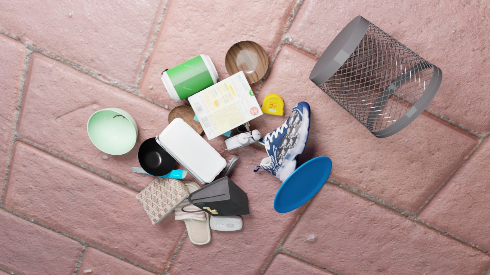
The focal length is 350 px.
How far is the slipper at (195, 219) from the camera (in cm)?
120.6
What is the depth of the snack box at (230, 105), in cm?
96.6
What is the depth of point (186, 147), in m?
1.014
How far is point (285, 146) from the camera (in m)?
0.981
